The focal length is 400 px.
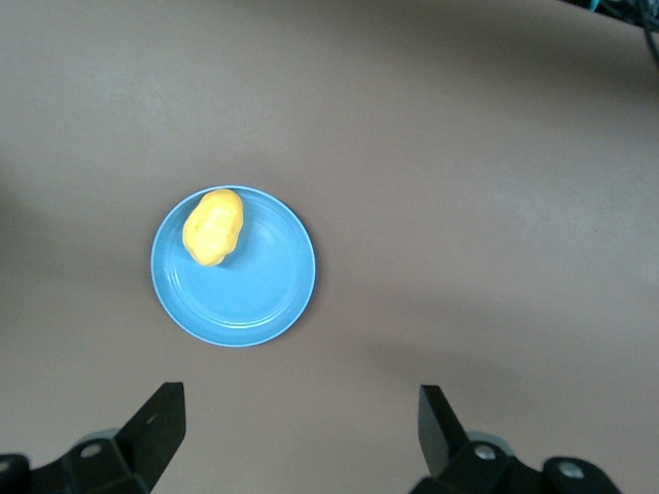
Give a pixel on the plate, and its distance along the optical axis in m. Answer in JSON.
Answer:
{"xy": [263, 293], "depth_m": 0.495}

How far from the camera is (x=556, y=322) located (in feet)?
1.69

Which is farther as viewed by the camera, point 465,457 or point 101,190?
point 101,190

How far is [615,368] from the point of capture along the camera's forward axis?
20.64 inches

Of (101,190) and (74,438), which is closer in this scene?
(101,190)

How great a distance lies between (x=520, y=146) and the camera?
48.6 centimetres

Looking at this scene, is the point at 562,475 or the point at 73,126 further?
the point at 73,126

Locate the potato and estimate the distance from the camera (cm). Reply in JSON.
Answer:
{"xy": [213, 227], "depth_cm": 44.0}

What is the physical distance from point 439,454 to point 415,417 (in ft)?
1.47

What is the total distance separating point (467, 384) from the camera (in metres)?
0.52

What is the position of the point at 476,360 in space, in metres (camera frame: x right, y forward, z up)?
(0.189, 0.520, -0.147)

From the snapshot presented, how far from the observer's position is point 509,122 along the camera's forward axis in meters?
0.48

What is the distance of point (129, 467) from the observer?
0.11m

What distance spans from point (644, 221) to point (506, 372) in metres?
0.26

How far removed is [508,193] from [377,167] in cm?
16.7

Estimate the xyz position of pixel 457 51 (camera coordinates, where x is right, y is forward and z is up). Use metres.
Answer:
(0.149, 0.470, 0.234)

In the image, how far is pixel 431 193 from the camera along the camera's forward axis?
49.2 cm

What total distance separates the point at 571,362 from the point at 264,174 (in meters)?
0.47

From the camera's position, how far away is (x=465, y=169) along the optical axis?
0.49 m
